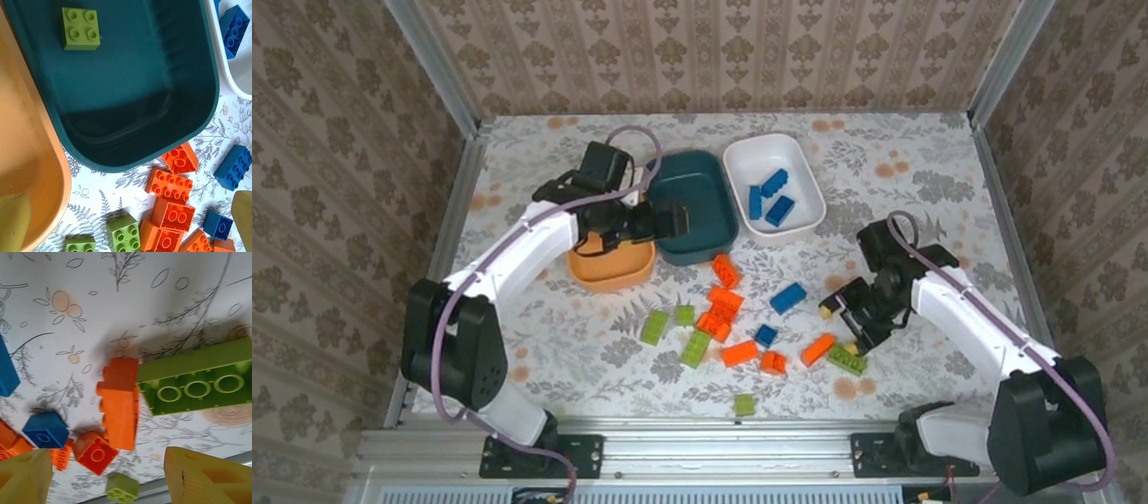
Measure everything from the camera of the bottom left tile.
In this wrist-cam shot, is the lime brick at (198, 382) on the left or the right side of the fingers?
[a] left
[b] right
b
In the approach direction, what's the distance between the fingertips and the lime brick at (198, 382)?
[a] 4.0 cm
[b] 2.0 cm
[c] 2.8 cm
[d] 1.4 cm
a
